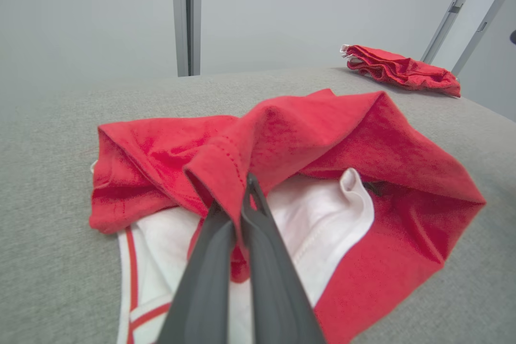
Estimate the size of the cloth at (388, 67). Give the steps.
Real size ≈ 21.3 cm
Endpoints: (342, 54), (459, 88)
Apparent size = sqrt((459 - 342)^2 + (88 - 54)^2) = 122 px
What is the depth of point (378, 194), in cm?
18.1
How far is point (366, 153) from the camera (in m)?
0.15
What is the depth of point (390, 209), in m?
0.17
